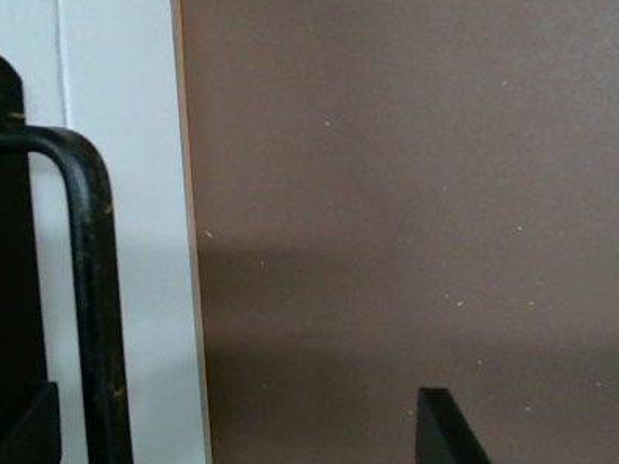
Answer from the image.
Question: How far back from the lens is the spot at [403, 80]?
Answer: 29 cm

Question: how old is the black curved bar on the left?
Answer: Can't tell its age from the photo.

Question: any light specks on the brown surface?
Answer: yes, several small ones

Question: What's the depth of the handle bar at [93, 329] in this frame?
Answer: 15 cm

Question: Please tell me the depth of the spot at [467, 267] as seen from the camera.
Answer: 29 cm

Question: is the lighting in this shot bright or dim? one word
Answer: Dim

